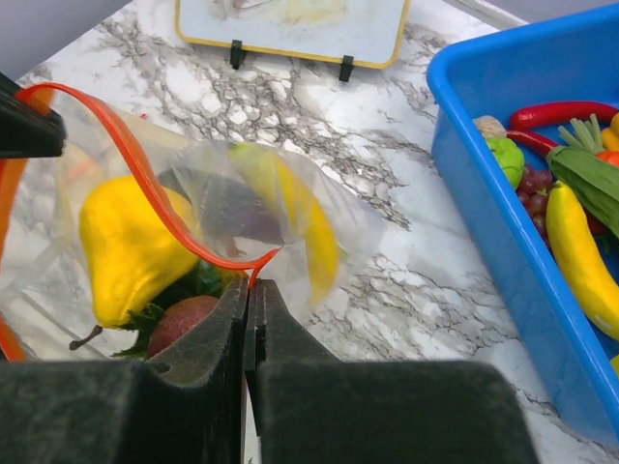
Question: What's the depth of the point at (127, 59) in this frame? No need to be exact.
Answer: 58 centimetres

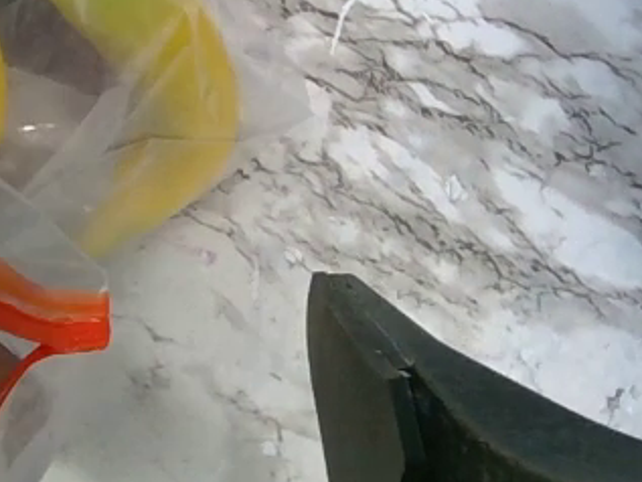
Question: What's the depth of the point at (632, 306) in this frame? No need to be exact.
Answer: 36 centimetres

